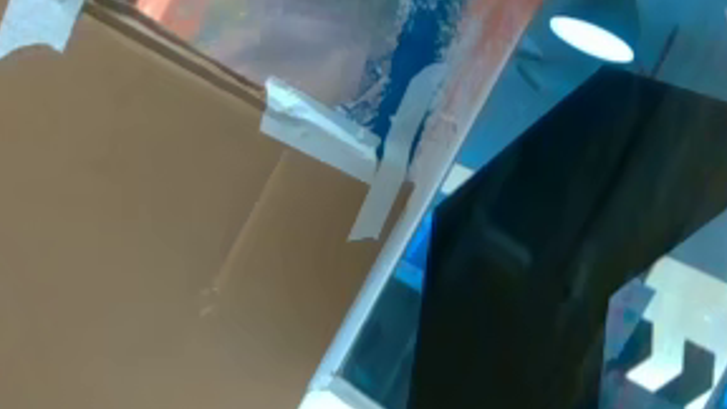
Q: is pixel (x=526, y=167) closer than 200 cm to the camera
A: yes
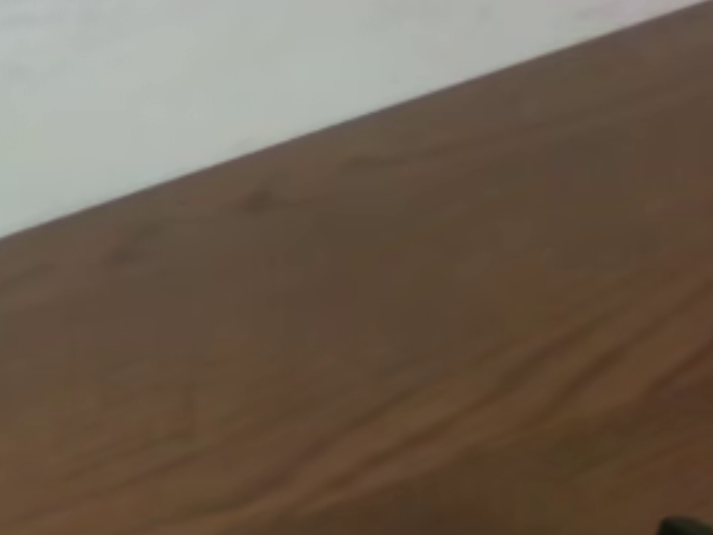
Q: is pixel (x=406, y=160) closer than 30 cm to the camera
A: no
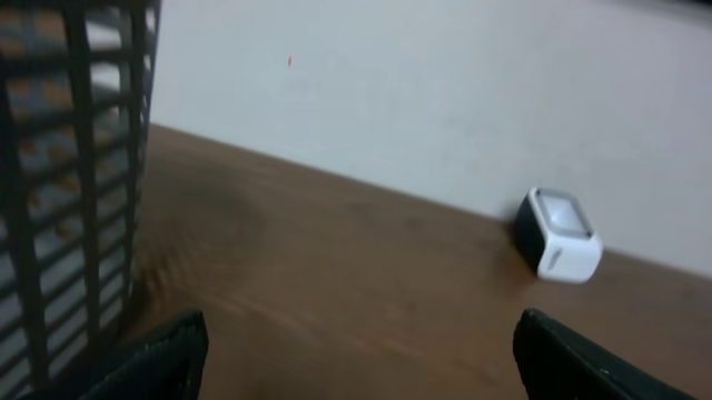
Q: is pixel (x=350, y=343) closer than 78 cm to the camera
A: yes
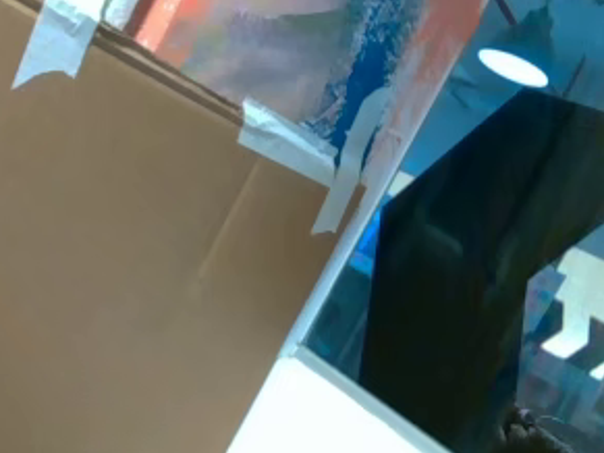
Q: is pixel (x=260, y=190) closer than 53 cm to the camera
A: no
